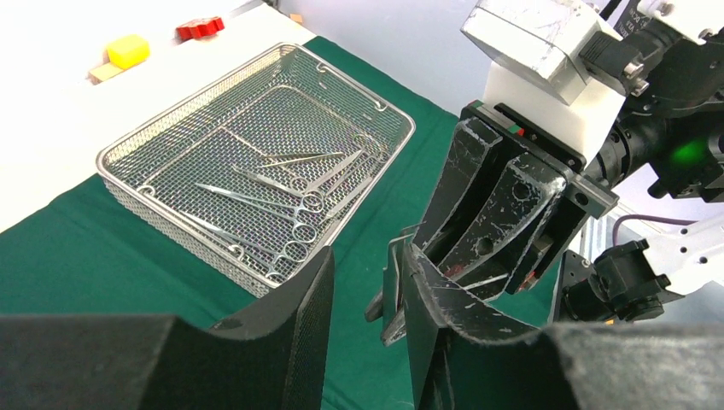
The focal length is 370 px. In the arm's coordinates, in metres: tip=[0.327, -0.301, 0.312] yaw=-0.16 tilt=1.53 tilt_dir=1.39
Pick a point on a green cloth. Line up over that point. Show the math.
Green cloth: at (89, 260)
Where the gripper would land: (286, 391)
Error right in the image ≈ -0.217 m
Error up in the image ≈ 0.109 m
Image right, in the arm's axes = (cos(yaw), sin(yaw)) = (cos(-0.16), sin(-0.16)) = (0.987, -0.159)
Image up, in the arm's axes = (-sin(yaw), cos(yaw)) = (0.159, 0.987)
Move = error right × image right + error up × image up = -0.217 × (0.987, -0.159) + 0.109 × (0.159, 0.987) = (-0.197, 0.142) m
New position = tip + move = (0.327, -0.301) + (-0.197, 0.142) = (0.130, -0.159) m
Distance to move = √((-0.197)² + 0.142²) = 0.243 m
Lined up already (within 0.02 m)? 0.243 ≥ 0.02, so no
